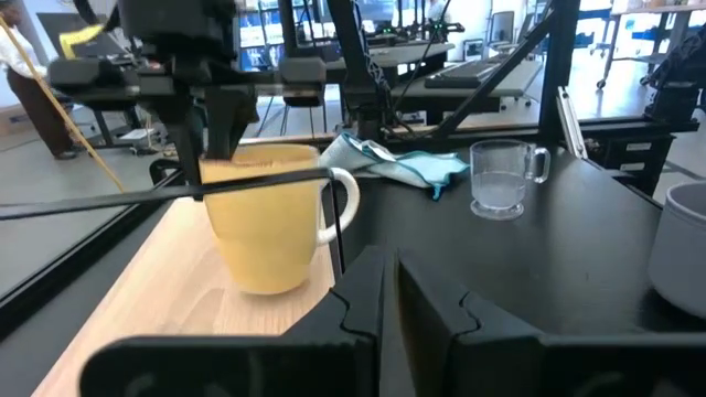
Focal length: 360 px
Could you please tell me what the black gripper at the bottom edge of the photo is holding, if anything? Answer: Nothing
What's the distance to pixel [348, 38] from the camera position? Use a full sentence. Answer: The image puts pixel [348, 38] at a depth of 609 mm.
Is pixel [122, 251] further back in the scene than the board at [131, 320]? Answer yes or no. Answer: yes
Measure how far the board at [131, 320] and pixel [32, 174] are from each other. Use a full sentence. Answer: The distance from the board at [131, 320] to pixel [32, 174] is 4109 mm.
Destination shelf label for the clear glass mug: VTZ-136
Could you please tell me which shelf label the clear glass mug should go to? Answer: VTZ-136
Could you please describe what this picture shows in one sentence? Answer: A robot workspace with a black table holding a clear glass mug, a light blue and white cloth and a grey container, while a yellow mug with a white handle is at another robot arm's gripper above a light wooden board, with an office-like room behind.
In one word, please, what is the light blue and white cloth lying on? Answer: Table
